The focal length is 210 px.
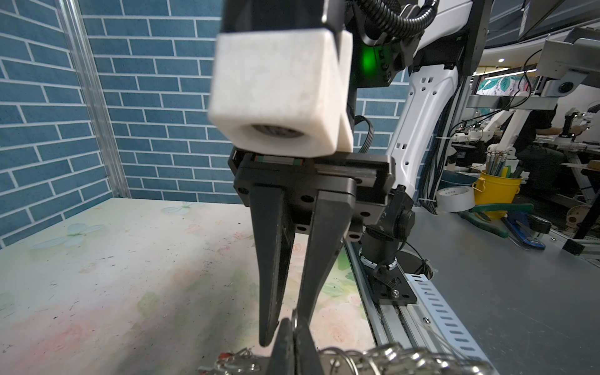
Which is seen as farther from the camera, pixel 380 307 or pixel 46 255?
pixel 46 255

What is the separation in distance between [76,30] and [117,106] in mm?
174

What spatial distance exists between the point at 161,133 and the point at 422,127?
69.6 cm

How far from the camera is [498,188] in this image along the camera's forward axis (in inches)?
23.60

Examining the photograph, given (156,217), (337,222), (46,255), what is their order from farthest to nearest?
(156,217), (46,255), (337,222)

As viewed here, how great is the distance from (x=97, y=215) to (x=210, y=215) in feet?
0.974

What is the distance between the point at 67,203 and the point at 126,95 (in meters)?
0.323

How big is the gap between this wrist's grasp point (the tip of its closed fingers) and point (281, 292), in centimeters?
1.6

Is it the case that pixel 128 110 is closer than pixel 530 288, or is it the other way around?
pixel 530 288

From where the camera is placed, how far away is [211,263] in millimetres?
409

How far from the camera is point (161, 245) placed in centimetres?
45.5

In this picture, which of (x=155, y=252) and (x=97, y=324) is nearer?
(x=97, y=324)

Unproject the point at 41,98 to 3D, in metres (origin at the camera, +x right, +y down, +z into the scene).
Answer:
(-0.597, -0.242, 0.504)

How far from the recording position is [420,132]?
1.063 feet

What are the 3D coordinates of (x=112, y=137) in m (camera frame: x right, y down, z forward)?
(-0.562, -0.201, 0.660)

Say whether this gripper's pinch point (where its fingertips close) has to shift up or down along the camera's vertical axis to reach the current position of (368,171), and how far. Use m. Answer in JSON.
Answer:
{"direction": "up", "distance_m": 0.067}

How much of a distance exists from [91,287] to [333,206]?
450 millimetres

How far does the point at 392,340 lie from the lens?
287mm

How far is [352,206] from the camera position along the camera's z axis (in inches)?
3.99

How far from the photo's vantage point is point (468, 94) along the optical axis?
53.7 cm

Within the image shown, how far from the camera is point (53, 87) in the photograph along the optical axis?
1.727 ft

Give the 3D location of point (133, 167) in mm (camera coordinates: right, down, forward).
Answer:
(-525, -116, 698)

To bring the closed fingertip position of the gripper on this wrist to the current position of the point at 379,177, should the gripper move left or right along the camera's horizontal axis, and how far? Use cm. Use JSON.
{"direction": "right", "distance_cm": 4.7}

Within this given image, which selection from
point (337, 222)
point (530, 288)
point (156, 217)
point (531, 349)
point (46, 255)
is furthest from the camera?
point (156, 217)

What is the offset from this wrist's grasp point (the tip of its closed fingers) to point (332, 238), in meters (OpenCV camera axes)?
(0.021, -0.035, 0.009)

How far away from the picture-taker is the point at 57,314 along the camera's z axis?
0.302 meters

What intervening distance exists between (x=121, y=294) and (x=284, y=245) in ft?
1.218
